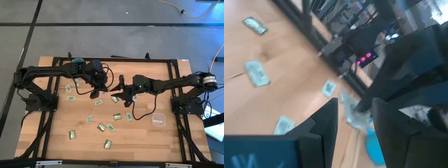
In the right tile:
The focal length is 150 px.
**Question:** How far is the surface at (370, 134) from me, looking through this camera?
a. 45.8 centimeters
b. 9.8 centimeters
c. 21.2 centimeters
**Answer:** a

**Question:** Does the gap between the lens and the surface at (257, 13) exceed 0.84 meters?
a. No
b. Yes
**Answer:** a

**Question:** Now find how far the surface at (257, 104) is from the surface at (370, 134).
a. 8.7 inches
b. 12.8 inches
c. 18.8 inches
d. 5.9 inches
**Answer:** b

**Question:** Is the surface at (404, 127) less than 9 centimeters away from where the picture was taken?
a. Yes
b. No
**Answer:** a

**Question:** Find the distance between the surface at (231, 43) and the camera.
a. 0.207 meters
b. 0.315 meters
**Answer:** b

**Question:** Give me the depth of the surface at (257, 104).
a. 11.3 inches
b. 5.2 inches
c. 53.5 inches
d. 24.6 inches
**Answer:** a

